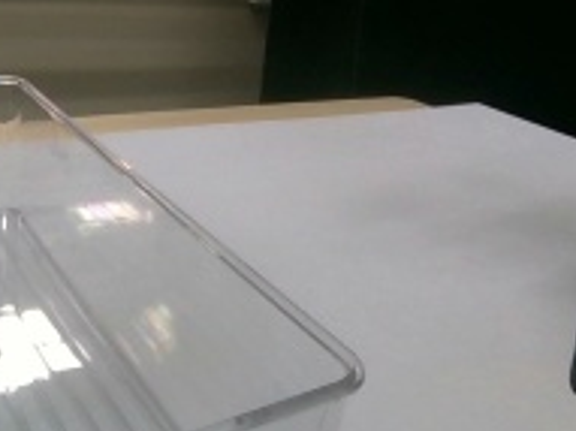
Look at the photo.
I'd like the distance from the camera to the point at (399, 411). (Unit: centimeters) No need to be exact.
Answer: About 25 centimeters.
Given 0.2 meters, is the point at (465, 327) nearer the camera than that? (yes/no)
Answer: No.
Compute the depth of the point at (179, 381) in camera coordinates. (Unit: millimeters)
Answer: About 219 millimeters.
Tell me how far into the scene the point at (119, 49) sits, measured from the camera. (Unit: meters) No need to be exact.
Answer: About 1.69 meters.
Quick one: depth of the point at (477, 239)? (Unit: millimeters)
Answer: About 419 millimeters.
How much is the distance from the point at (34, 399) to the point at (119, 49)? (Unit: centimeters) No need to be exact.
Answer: About 160 centimeters.
